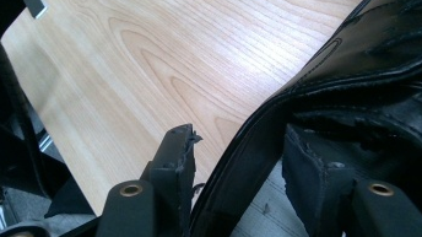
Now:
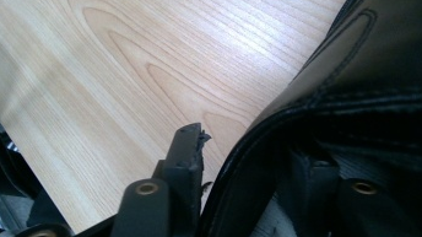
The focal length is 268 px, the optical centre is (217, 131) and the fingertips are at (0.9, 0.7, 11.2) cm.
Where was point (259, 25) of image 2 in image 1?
[265, 50]
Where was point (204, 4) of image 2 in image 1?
[221, 32]
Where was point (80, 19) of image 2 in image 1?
[118, 38]
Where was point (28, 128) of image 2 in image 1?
[64, 125]
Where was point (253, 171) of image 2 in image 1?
[251, 155]
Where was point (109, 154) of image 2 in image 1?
[133, 149]
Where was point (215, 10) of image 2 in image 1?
[230, 37]
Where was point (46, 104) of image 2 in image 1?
[81, 106]
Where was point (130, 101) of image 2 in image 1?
[155, 106]
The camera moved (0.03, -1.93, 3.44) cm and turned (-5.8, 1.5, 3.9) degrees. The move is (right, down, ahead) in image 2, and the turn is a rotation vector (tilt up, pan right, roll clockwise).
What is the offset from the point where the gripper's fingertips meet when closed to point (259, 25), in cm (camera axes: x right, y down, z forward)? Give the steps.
Match in image 1: (265, 50)
Lens distortion: small
Without the rotation = (265, 50) rotated by (5.8, -1.5, -3.9) degrees = (253, 17)
Parallax in y = 17 − 25 = -8 px, too small to triangulate
Depth by eye ≈ 16.8 cm
Right of the camera = (x − centre x) × depth ÷ focal length = (259 − 217) × 16.8 ÷ 268 = 2.6 cm
Down from the camera = (y − centre y) × depth ÷ focal length = (25 − 131) × 16.8 ÷ 268 = -6.6 cm
Offset = (right, down, depth) − fingertips = (2.6, -6.6, 16.8) − (0.9, 0.7, 11.2) = (1.7, -7.3, 5.6) cm
Between the fingers? no
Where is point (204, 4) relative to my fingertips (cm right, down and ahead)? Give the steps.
Match in image 1: (221, 32)
Lens distortion: small
Without the rotation = (221, 32) rotated by (5.8, -1.5, -3.9) degrees = (206, 0)
Parallax in y = 0 − 4 = -4 px, too small to triangulate
Depth by eye ≈ 18.4 cm
Right of the camera = (x − centre x) × depth ÷ focal length = (204 − 217) × 18.4 ÷ 268 = -0.9 cm
Down from the camera = (y − centre y) × depth ÷ focal length = (4 − 131) × 18.4 ÷ 268 = -8.7 cm
Offset = (right, down, depth) − fingertips = (-0.9, -8.7, 18.4) − (0.9, 0.7, 11.2) = (-1.8, -9.4, 7.2) cm
Between the fingers? no
